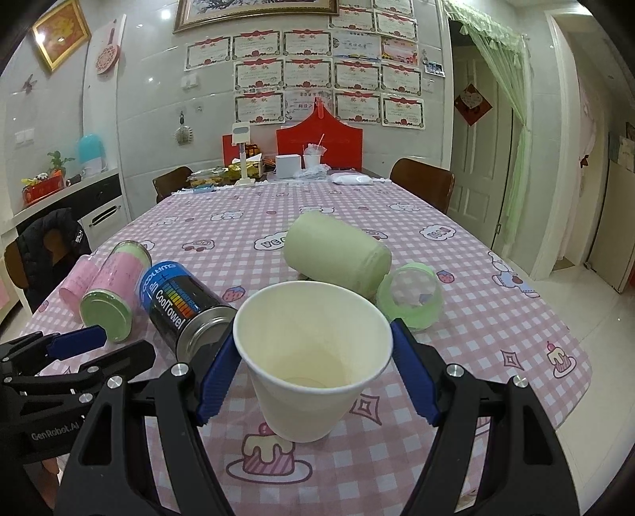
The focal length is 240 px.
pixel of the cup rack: cup rack not visible
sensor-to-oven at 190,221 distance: not in view
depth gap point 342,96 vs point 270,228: 671 mm
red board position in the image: 316,135
